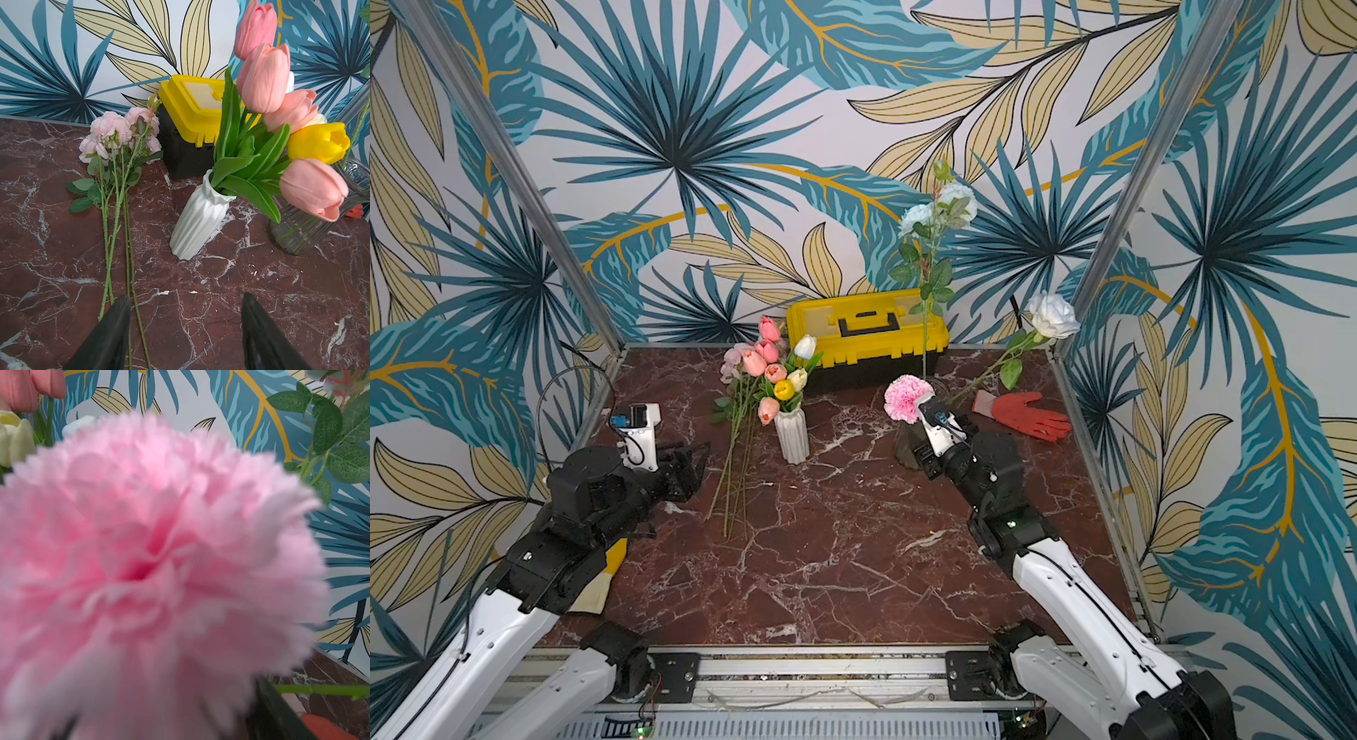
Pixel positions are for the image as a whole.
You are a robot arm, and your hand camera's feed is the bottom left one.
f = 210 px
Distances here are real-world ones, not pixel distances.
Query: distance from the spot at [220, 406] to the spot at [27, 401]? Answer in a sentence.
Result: It's about 0.378m.
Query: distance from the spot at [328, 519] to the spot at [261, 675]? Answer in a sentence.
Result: It's about 0.488m.
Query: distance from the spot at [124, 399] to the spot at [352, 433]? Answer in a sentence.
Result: It's about 0.534m.
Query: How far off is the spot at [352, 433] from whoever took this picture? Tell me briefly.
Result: 0.190m from the camera.
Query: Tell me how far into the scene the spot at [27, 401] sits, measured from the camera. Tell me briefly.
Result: 0.198m.
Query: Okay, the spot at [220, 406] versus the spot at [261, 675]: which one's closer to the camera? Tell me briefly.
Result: The spot at [261, 675], I think.
